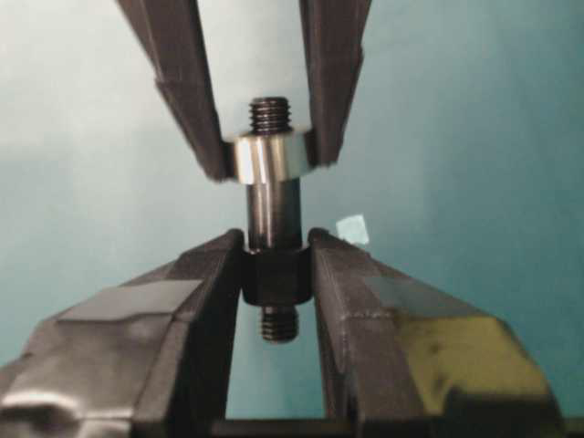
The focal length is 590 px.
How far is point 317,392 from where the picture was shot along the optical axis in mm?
216

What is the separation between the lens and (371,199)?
0.246 meters

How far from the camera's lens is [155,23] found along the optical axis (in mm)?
114

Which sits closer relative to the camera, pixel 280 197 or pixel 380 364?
pixel 380 364

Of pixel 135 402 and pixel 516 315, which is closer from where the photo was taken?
pixel 135 402

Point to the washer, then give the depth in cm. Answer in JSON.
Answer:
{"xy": [267, 157], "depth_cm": 14.4}

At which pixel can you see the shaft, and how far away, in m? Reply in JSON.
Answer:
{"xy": [271, 234], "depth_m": 0.152}

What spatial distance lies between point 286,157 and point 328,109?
21 mm

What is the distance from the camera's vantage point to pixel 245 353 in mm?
227

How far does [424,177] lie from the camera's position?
24.7 cm

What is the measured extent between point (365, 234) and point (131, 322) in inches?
6.69

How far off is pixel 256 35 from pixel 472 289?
16.1 centimetres

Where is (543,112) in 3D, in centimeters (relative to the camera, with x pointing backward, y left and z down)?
(-25.1, -10.8, -4.9)

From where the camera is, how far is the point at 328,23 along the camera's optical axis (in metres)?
0.117

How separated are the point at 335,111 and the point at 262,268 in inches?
1.77

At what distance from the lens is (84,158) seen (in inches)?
10.99

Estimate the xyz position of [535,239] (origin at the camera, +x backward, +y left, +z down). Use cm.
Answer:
(-22.9, -9.5, 0.5)

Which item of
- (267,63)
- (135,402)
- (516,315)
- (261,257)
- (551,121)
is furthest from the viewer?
(267,63)

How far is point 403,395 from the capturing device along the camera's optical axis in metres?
0.066
